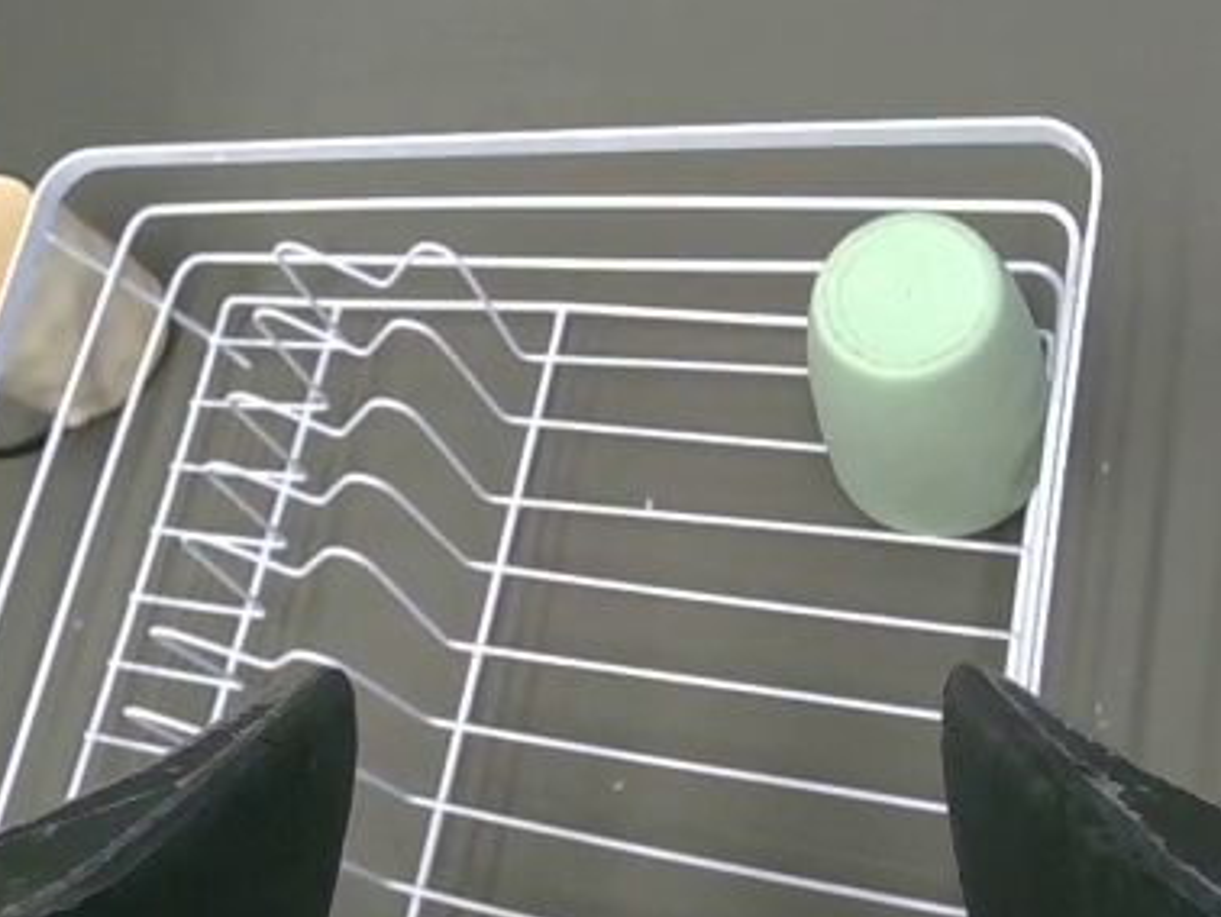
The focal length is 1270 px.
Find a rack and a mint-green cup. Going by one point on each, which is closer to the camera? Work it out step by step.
Rack: pixel (473, 447), depth ≈ 52.0 cm
Mint-green cup: pixel (925, 363), depth ≈ 33.8 cm
Comparison: 33.8 < 52.0
Closer: mint-green cup
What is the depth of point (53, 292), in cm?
53.4
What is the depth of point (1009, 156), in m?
0.482
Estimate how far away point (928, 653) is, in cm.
43.1
